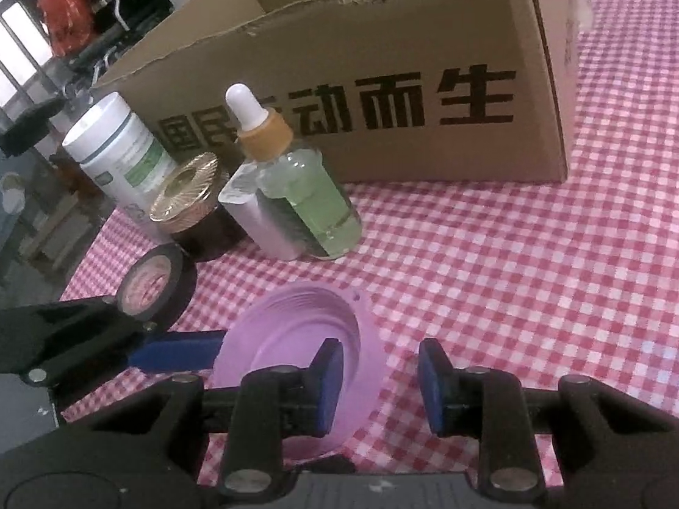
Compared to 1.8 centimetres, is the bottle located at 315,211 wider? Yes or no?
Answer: Yes.
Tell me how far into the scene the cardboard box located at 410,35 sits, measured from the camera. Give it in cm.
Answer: 16.0 centimetres.
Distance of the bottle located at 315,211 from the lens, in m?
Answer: 0.201 metres.
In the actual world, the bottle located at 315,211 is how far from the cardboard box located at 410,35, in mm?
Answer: 87 millimetres.
